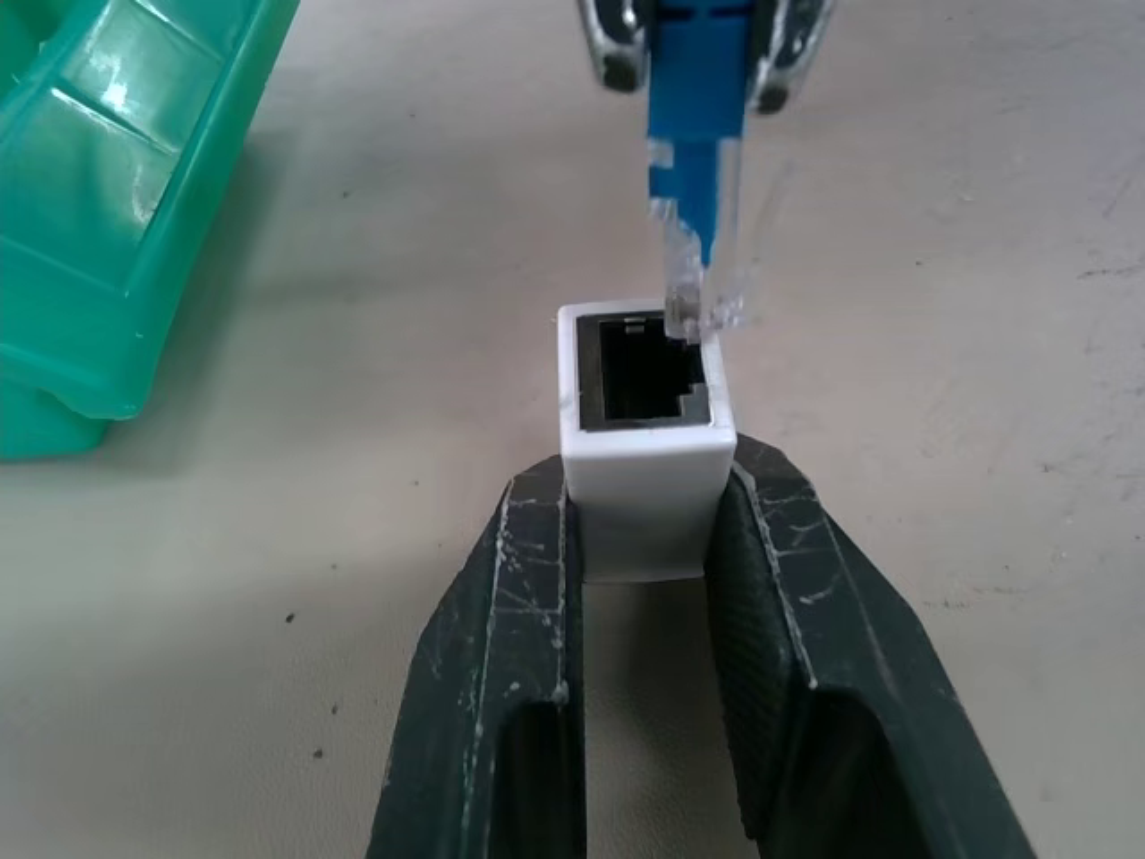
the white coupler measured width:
0.018 meters.
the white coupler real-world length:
0.036 meters.
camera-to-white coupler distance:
0.075 meters.
